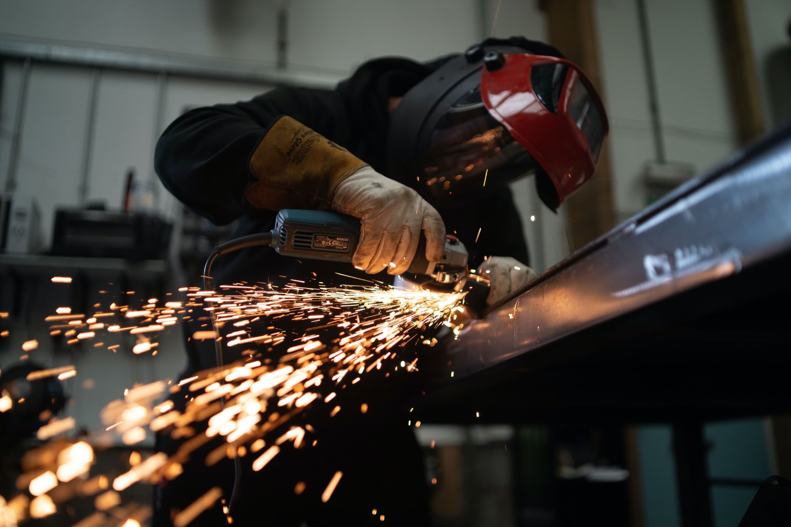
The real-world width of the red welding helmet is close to 22cm.
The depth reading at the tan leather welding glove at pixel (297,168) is 76cm.
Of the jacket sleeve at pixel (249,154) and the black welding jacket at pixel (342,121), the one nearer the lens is the jacket sleeve.
